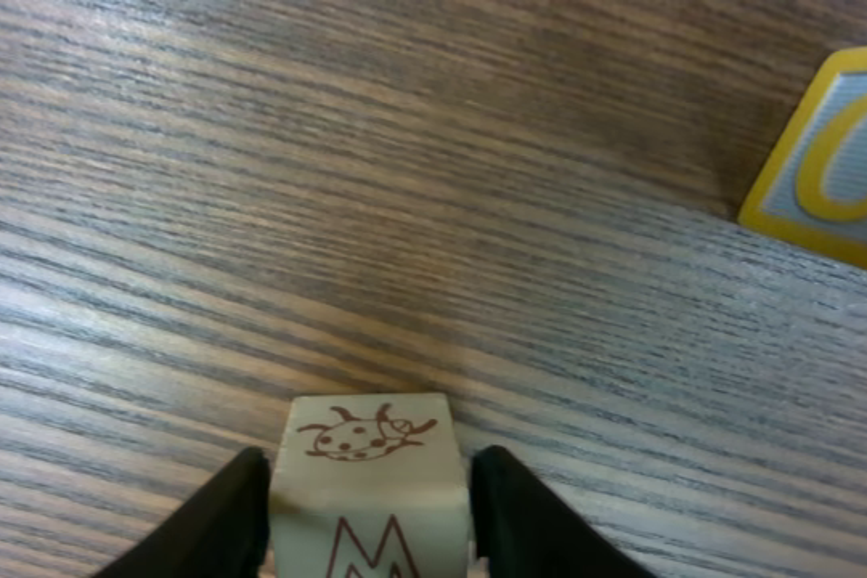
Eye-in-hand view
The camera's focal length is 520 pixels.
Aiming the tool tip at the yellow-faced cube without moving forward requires 2.6in to the right and 2.0in up.
